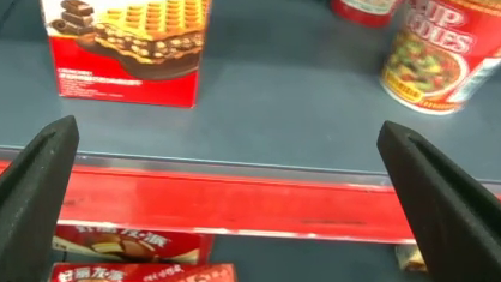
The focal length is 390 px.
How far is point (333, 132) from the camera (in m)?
0.295
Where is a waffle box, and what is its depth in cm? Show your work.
Location: (121, 10)
Opposite edges: (43, 17), (209, 17)
Size in the image = 209 - 43 = 166 px
Physical size ≈ 10.6 cm
Depth = focal length × physical size / size in the image = 390 × 10.6 / 166 = 24.9 cm
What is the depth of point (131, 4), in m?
0.245
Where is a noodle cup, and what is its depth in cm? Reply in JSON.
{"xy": [470, 24], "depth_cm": 26.4}
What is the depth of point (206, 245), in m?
0.611
